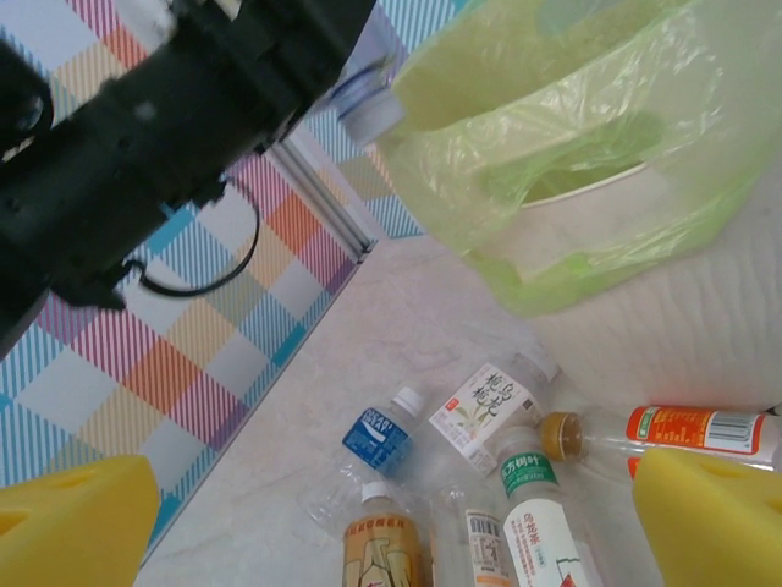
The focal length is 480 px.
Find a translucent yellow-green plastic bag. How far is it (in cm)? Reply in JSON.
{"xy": [574, 160], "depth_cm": 21.8}
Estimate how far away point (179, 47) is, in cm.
19.5
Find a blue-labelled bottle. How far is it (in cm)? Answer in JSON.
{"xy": [376, 438], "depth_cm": 47.1}
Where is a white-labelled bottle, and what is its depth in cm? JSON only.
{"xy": [489, 410], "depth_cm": 42.5}
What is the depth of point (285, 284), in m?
0.883
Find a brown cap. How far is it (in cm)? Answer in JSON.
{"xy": [561, 437], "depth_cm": 37.7}
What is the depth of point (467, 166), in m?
0.232
